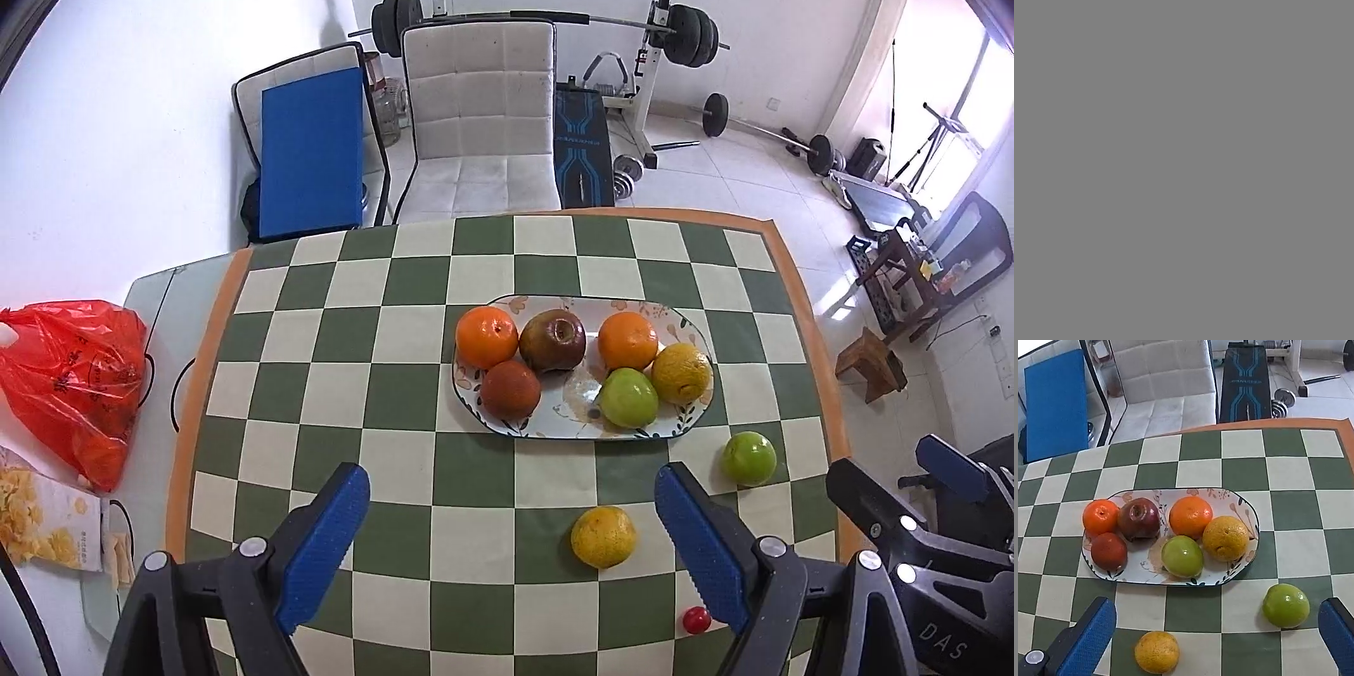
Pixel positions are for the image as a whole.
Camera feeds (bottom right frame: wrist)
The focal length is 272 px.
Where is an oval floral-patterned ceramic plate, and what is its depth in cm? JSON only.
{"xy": [1240, 501], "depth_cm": 40.7}
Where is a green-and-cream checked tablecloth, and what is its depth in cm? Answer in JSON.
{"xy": [1244, 455], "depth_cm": 48.5}
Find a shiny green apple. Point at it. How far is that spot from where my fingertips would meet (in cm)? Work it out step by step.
Where the fingertips would meet: pixel (1218, 599), depth ≈ 12.9 cm
Shiny green apple: pixel (1286, 606), depth ≈ 30.7 cm
Forward = object depth - fingertip depth = 30.7 - 12.9 = 17.8 cm
Right of the fingertips ≈ 8.4 cm
Down from the fingertips ≈ 6.0 cm
Distance = √(forward² + right² + down²) = √(17.8² + 8.4² + 6.0²) = 20.6 cm
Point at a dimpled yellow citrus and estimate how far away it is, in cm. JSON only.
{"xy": [1157, 652], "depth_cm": 29.2}
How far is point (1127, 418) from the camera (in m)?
1.035
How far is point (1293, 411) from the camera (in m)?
1.585
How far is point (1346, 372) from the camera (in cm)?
182.5
